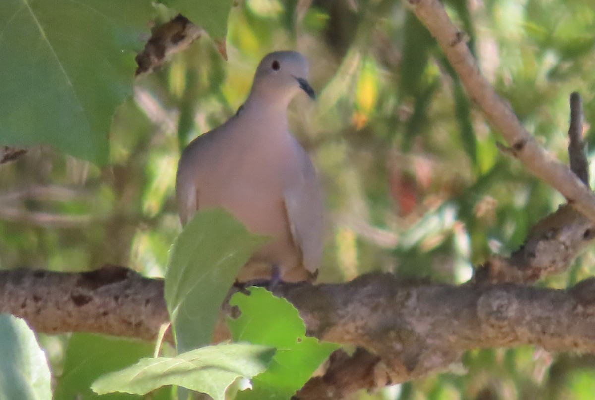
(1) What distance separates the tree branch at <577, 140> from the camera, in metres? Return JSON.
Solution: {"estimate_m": 0.930}
